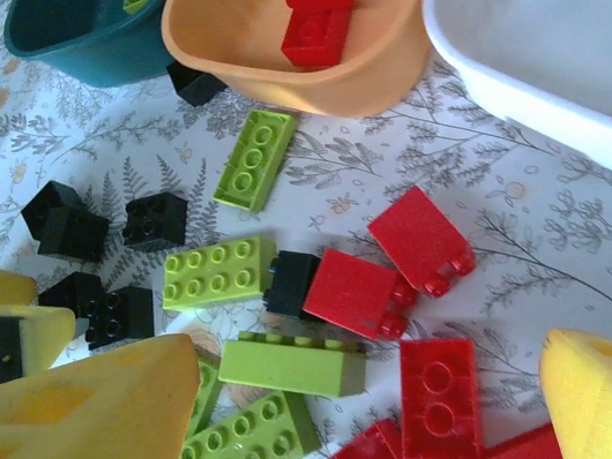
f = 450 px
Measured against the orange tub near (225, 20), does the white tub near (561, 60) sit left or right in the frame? Right
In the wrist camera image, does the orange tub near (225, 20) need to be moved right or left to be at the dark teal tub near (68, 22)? Left
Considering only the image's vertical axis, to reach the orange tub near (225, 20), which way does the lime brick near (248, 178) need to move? Up
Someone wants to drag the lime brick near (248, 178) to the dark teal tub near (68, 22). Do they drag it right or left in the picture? Left
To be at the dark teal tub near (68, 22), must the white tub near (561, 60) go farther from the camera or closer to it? Farther
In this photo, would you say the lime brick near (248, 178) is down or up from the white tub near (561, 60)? Down
